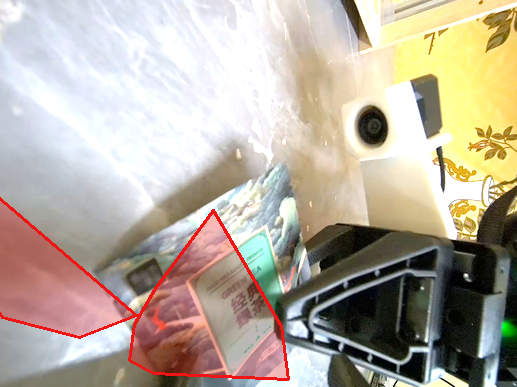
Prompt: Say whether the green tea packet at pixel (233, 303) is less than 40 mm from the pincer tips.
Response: yes

